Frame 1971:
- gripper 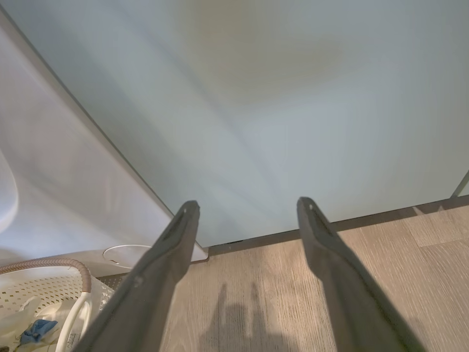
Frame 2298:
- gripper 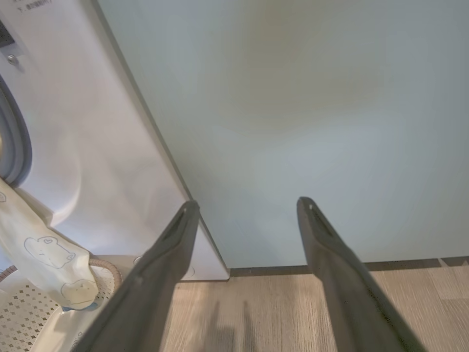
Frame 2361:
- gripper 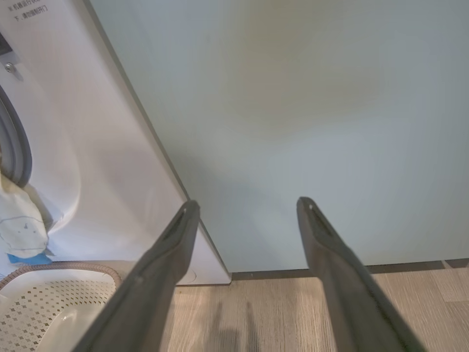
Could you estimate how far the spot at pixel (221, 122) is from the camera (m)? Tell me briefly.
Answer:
Roughly 0.218 m.
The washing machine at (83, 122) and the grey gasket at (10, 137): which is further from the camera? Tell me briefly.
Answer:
The grey gasket, I'd say.
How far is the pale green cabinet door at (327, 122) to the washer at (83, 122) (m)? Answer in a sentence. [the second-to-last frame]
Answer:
It comes to 0.233 m.
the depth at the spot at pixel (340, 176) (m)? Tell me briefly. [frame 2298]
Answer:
0.258 m, roughly.
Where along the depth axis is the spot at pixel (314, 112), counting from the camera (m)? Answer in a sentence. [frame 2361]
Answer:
It's 0.203 m away.
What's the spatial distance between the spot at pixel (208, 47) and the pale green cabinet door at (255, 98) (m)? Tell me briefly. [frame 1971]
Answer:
Approximately 0.057 m.
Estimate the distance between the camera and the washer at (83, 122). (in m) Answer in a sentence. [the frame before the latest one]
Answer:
It's 0.237 m away.
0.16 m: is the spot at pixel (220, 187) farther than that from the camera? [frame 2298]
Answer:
Yes.
